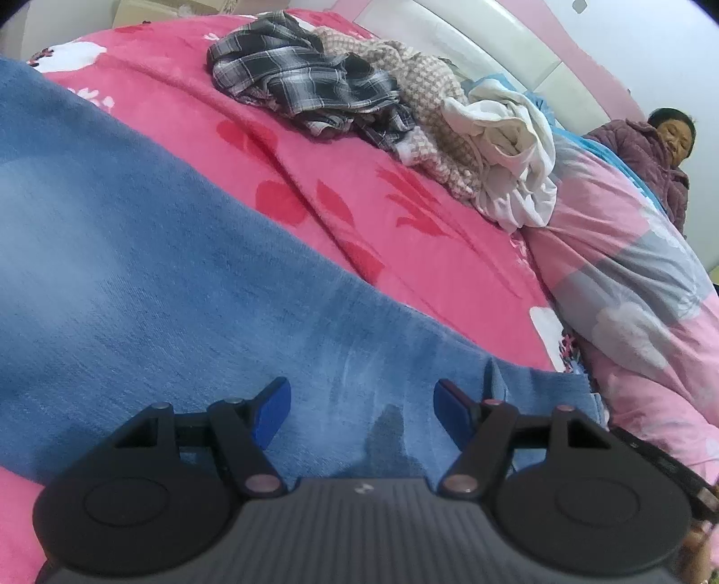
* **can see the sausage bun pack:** NO
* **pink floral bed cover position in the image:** (369,192)
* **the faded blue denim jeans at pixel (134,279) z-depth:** 13.8 cm
